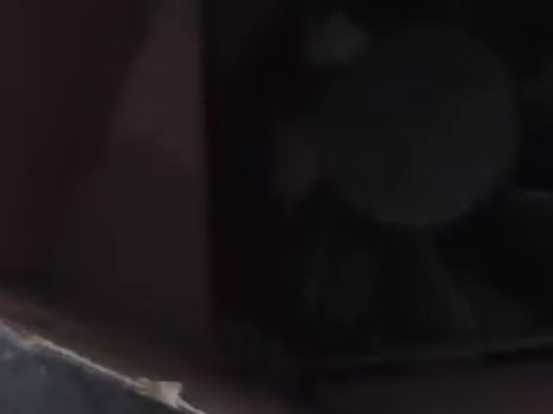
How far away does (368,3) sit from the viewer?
0.262 meters

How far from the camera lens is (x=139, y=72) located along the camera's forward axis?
292 mm

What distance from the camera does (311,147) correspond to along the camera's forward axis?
0.855 ft

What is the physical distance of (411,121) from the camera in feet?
0.825

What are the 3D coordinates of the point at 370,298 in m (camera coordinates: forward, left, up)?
(0.248, -0.021, -0.020)

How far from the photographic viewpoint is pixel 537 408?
0.772ft

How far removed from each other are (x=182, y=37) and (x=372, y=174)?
0.070 meters

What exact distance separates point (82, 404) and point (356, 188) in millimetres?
89

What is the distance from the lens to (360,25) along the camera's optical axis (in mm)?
262

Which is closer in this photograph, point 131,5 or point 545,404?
point 545,404

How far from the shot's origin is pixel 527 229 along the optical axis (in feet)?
0.778

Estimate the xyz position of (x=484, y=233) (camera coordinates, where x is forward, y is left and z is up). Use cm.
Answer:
(24.0, -4.5, -0.6)

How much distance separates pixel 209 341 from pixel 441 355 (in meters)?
0.058

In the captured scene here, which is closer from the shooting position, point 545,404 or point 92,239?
point 545,404

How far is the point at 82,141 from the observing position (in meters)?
0.284

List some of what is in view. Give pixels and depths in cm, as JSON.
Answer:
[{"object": "flat black square cooling fan", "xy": [435, 131], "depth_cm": 24.9}]
